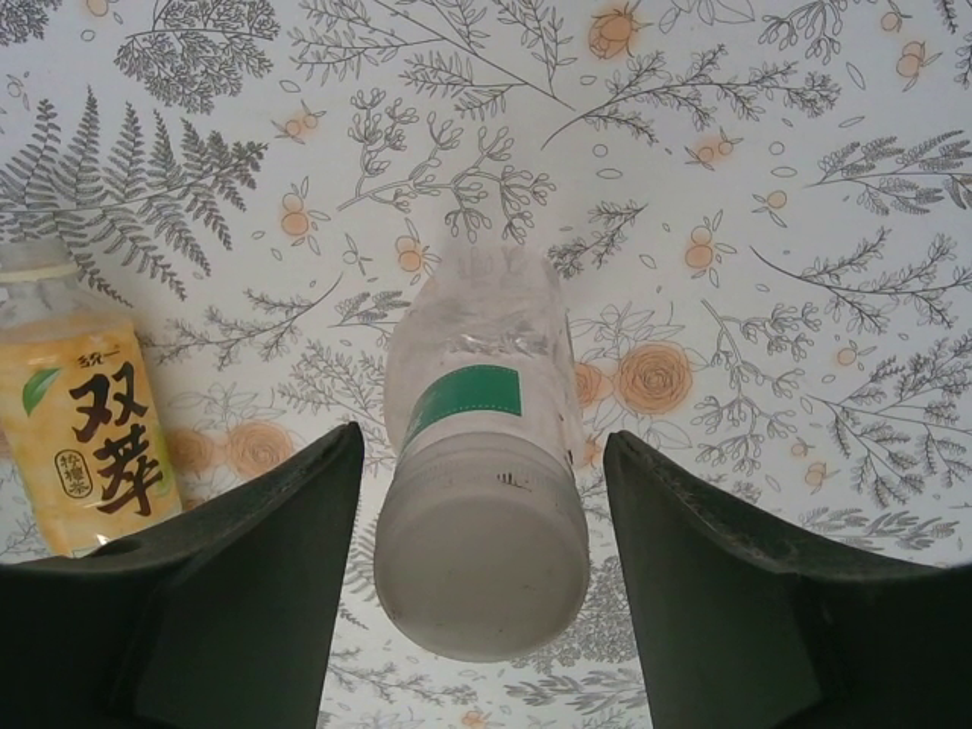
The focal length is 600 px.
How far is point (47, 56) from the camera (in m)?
0.27
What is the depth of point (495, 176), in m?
0.28
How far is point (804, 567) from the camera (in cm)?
6.4
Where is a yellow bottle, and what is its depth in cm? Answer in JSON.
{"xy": [79, 416], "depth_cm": 26.4}
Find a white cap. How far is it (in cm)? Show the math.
Pixel: (480, 547)
Edge pixels: (482, 433), (482, 661)
Size in the image = 661 − 433 = 228 px
Physical size ≈ 4.5 cm
Distance from the camera = focal length × physical size ÷ size in the image = 600 × 4.5 ÷ 228 = 11.8 cm
